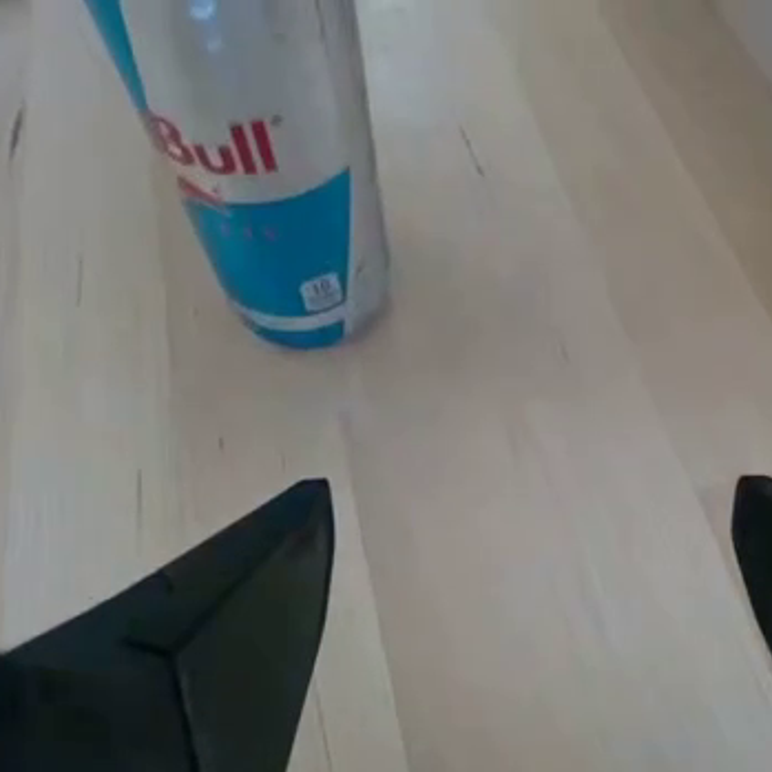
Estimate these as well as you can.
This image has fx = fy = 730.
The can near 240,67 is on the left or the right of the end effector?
Left
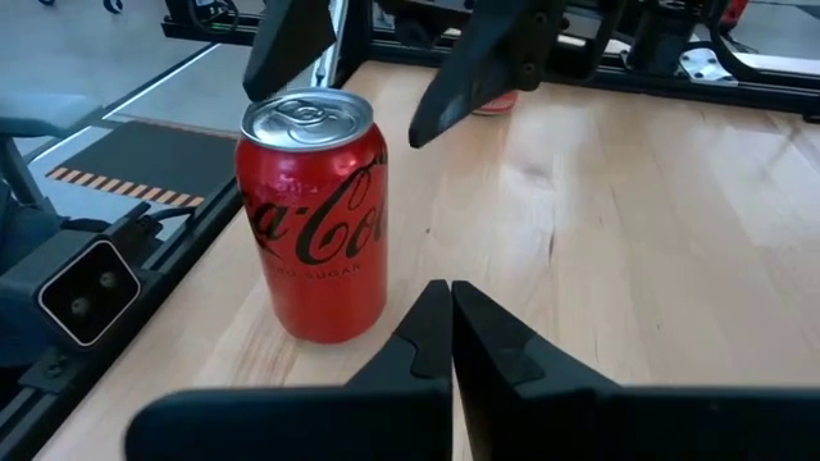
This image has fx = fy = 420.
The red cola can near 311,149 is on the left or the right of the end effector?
Left
